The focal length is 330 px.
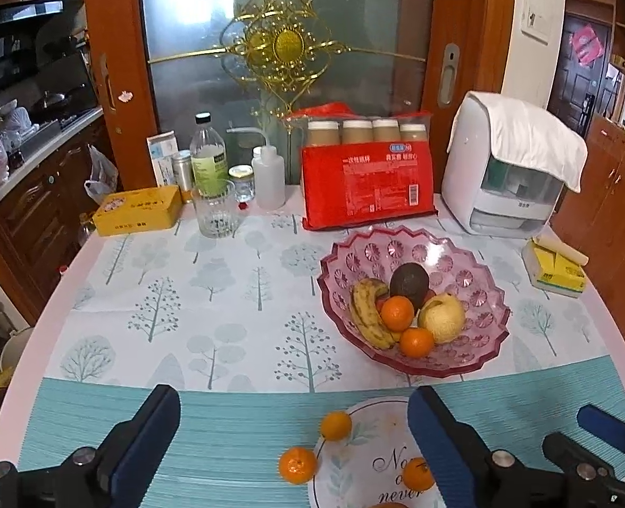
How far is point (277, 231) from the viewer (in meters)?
0.622

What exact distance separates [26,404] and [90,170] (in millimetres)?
1677

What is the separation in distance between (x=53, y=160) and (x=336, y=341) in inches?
64.83

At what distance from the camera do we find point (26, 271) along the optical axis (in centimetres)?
96.6

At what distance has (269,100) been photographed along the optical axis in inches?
26.51

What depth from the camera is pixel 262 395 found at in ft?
1.202

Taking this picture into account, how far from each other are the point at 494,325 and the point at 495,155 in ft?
0.967

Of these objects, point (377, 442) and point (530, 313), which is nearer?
point (377, 442)

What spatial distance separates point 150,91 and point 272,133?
30.3cm

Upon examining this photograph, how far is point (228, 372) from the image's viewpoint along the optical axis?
15.30 inches

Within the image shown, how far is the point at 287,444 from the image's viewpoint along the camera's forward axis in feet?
1.054

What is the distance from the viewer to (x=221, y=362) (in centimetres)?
39.9

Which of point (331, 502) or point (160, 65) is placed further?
point (160, 65)

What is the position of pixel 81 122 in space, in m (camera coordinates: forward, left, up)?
(1.424, 1.286, 0.819)

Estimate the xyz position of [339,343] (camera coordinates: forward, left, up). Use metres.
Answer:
(0.434, -0.037, -0.121)

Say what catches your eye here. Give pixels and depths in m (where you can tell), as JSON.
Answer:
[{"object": "pink glass fruit bowl", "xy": [462, 282]}, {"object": "yellow tissue pack", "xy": [556, 267], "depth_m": 0.517}, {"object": "drinking glass", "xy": [214, 213]}, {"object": "white appliance", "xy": [505, 176], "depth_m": 0.565}, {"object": "yellow tin", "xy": [137, 211], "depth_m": 0.593}, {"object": "red package", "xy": [367, 192], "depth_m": 0.601}]

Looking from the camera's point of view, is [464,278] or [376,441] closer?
[376,441]

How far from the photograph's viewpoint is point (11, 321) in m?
0.985
